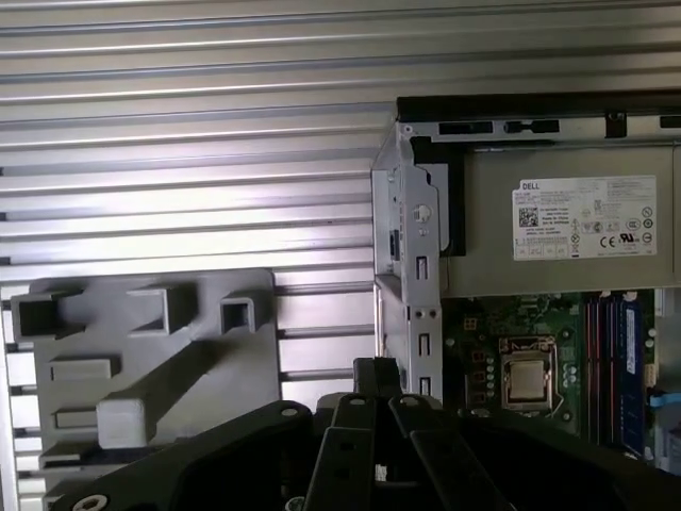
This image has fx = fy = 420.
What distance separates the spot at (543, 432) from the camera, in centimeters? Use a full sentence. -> The spot at (543, 432) sits 10.2 cm from the camera.
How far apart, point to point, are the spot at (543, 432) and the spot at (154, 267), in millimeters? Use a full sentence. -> distance from the spot at (543, 432) to the spot at (154, 267) is roughly 351 mm
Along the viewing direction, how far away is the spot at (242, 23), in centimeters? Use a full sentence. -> The estimated depth of the spot at (242, 23) from the camera is 36.2 cm.
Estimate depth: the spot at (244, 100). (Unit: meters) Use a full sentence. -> From the lens, the spot at (244, 100) is about 0.367 m away.
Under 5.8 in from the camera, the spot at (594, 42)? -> Nope
